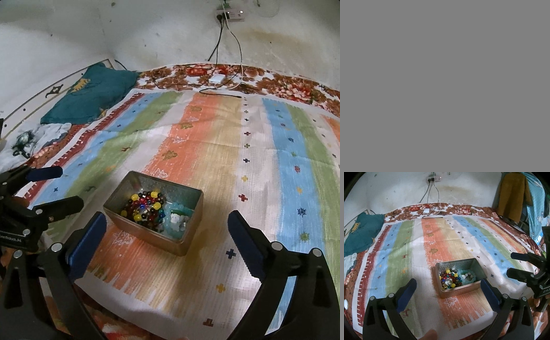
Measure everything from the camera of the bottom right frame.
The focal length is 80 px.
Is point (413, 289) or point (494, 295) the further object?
point (413, 289)

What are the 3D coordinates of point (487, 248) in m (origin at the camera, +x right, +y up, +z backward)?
(0.229, 0.055, -0.427)

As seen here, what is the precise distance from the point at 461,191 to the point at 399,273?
121.9 centimetres

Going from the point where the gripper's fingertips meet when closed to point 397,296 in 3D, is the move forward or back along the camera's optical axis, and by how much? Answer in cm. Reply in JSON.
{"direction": "back", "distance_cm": 6.7}

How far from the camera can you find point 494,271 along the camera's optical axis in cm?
30.3

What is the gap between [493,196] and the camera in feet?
3.104

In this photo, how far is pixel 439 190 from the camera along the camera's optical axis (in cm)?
75.8

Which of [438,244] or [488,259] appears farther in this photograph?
[438,244]

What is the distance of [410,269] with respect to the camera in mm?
281

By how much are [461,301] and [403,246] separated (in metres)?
0.356

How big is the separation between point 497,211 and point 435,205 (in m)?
1.005

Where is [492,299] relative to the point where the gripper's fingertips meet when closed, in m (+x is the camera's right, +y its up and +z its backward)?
(0.049, -0.012, 0.062)

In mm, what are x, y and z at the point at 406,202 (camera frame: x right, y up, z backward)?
(-542, 712, -747)

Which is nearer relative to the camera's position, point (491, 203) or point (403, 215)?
point (403, 215)

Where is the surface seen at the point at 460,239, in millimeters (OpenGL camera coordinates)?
(69, 105, -457)

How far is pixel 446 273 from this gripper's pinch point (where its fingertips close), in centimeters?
14.8

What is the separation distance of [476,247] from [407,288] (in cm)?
40.3

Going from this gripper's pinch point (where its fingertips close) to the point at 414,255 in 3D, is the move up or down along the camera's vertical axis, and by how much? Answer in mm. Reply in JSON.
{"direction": "up", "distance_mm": 41}

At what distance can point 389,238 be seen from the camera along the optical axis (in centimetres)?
42.3

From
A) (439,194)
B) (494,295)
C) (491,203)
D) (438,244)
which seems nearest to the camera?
(494,295)

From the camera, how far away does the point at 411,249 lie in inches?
14.26

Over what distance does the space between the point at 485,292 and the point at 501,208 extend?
1.432 m

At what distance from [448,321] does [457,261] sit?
18.8 centimetres

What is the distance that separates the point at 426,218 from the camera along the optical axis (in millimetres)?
634

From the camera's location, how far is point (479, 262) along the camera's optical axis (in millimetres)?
337

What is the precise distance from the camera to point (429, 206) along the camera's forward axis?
2.787ft

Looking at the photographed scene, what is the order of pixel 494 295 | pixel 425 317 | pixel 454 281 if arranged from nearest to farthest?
pixel 494 295 → pixel 425 317 → pixel 454 281
